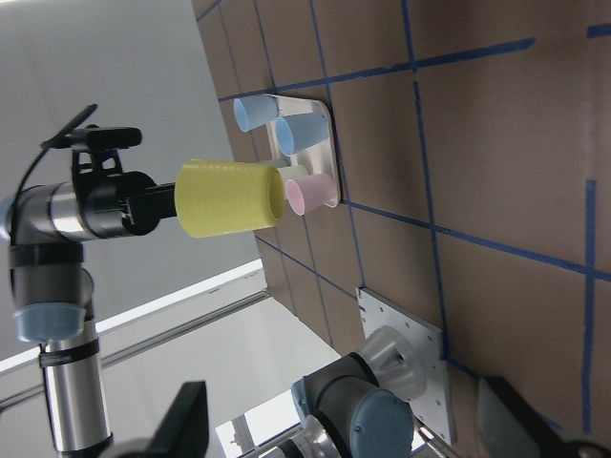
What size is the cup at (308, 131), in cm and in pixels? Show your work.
True size ≈ 10.3 cm
Opposite edges: (277, 138), (327, 127)
Size in pixels = sqrt((327 - 277)^2 + (138 - 127)^2) = 51 px
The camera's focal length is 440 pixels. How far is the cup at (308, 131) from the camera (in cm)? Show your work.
Distance from the camera = focal length * true size / size in pixels = 440 * 10.3 / 51 = 88.9 cm
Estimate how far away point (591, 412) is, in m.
0.528
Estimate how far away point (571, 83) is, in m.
0.415
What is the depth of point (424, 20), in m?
0.548
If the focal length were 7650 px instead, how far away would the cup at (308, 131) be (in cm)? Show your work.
Distance from the camera = focal length * true size / size in pixels = 7650 * 10.3 / 51 = 1545.0 cm
